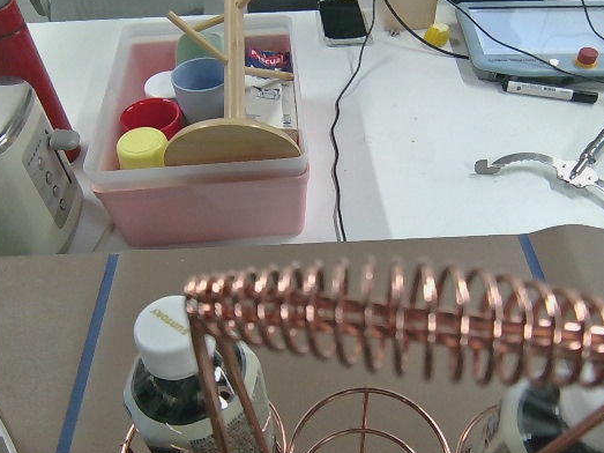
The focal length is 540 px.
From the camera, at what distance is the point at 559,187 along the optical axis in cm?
71.5

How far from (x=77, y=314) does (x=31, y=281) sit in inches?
2.60

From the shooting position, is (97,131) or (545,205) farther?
(545,205)

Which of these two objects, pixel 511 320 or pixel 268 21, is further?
pixel 268 21

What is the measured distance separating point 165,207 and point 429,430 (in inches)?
14.49

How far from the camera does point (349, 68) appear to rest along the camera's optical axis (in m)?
0.928

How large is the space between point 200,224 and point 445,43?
1.961ft

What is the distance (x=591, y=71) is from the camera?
0.848 m

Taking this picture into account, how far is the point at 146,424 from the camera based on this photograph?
0.748ft

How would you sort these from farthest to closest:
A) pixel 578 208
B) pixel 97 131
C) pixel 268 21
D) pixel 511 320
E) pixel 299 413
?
pixel 268 21 → pixel 578 208 → pixel 97 131 → pixel 299 413 → pixel 511 320

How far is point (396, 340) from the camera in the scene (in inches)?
4.72

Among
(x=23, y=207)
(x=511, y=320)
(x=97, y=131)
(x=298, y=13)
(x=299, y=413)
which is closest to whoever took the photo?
(x=511, y=320)

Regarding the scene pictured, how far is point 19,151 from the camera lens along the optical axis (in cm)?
53.9

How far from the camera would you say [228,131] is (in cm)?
54.7

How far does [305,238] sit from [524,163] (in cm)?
33.6

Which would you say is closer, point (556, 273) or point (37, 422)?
point (37, 422)

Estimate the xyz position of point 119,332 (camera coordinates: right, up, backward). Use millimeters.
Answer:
(-157, -91, -465)

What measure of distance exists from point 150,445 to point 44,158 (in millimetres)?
446

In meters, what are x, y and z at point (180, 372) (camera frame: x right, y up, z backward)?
(-0.049, -0.059, -0.215)

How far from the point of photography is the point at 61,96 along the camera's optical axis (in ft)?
2.900

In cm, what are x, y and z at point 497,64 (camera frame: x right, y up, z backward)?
(31.5, 26.2, -86.9)

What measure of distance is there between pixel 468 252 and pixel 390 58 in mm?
539

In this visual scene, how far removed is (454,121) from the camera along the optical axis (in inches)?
32.31
